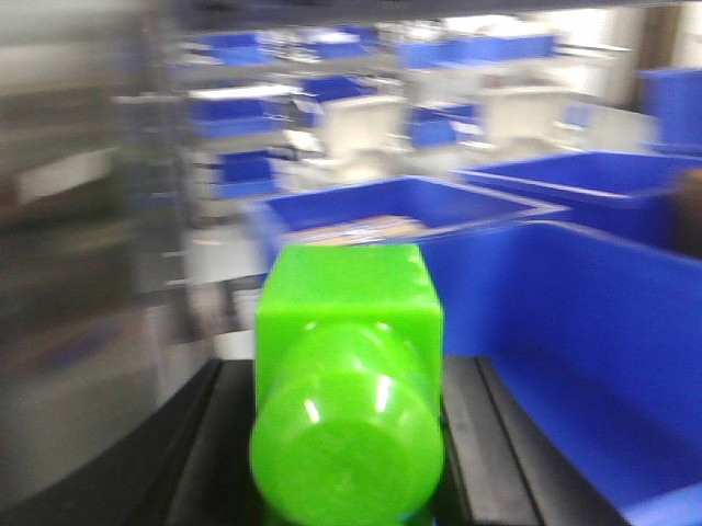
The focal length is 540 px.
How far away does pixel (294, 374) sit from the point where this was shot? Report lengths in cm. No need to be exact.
Roughly 8 cm.

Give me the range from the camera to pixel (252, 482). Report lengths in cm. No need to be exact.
Somewhere near 9 cm.

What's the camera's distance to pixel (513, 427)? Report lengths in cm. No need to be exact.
Estimated at 9 cm.

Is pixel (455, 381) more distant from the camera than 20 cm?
No

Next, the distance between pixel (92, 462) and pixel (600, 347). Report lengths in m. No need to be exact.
About 0.59 m, straight-line.

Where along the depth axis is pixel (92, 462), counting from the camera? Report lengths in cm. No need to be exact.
I'd say 8 cm.

